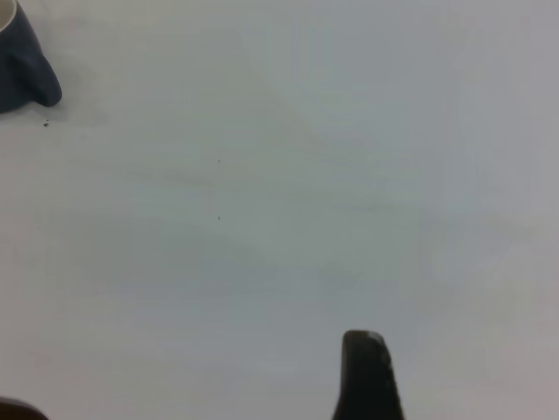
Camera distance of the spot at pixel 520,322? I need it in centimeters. 51.0 cm.
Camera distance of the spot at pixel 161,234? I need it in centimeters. 52.5 cm.
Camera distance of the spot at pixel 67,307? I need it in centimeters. 48.6 cm.
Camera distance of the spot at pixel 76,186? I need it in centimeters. 54.2 cm.
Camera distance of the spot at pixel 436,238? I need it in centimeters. 54.4 cm.
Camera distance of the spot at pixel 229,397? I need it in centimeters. 46.1 cm.
